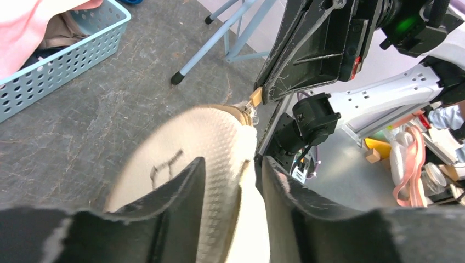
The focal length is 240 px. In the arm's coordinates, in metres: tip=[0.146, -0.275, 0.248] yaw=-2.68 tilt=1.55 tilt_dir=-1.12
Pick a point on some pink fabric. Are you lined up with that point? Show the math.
Pink fabric: pixel (26, 15)
Going straight down, the gripper lands at: (233, 161)
Gap right in the picture ≈ -0.224 m
Gap up in the picture ≈ 0.230 m
Picture right, in the arm's axes = (cos(yaw), sin(yaw)) = (cos(-2.68), sin(-2.68)) = (-0.895, -0.445)
Picture up, in the arm's axes = (-sin(yaw), cos(yaw)) = (0.445, -0.895)
Move = gap right × picture right + gap up × picture up = -0.224 × (-0.895, -0.445) + 0.230 × (0.445, -0.895) = (0.303, -0.106) m
New position = tip + move = (0.146, -0.275) + (0.303, -0.106) = (0.449, -0.381) m
Length of the move = √(0.303² + (-0.106)²) = 0.321 m
Lined up (within 0.02 m)? 0.321 ≥ 0.02, so no
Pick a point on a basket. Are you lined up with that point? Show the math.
Basket: pixel (102, 21)
Going straight down, the gripper lands at: (233, 161)
Gap right in the picture ≈ -0.163 m
Gap up in the picture ≈ 0.328 m
Picture right, in the arm's axes = (cos(yaw), sin(yaw)) = (cos(-2.68), sin(-2.68)) = (-0.895, -0.445)
Picture up, in the arm's axes = (-sin(yaw), cos(yaw)) = (0.445, -0.895)
Move = gap right × picture right + gap up × picture up = -0.163 × (-0.895, -0.445) + 0.328 × (0.445, -0.895) = (0.292, -0.221) m
New position = tip + move = (0.146, -0.275) + (0.292, -0.221) = (0.438, -0.496) m
Length of the move = √(0.292² + (-0.221)²) = 0.366 m
Lined up (within 0.02 m)? 0.366 ≥ 0.02, so no
